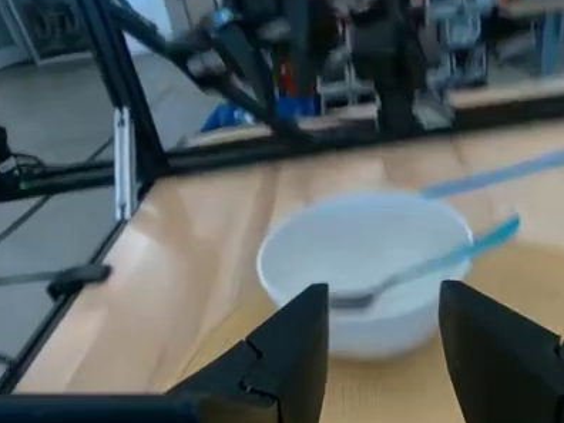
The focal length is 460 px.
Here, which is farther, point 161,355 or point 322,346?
point 161,355

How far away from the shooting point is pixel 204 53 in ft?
1.30

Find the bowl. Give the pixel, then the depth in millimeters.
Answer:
[363, 282], 370 millimeters

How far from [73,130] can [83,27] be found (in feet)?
11.53

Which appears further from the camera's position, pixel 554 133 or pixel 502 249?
pixel 554 133

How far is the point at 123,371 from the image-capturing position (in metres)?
0.37

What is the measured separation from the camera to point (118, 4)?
0.58 meters

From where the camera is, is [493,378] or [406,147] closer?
[493,378]

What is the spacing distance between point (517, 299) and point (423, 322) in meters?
0.11

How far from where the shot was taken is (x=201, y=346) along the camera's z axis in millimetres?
367

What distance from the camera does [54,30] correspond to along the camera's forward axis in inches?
224.40

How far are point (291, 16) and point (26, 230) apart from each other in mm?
2596

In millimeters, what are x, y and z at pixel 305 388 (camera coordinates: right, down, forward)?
(4, 28, 72)

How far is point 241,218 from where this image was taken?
0.54 meters

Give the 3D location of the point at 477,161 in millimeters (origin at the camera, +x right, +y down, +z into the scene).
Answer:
(244, -62, 546)

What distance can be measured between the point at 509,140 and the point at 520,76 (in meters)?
2.97

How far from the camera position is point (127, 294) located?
457 mm

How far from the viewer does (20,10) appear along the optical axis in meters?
5.58
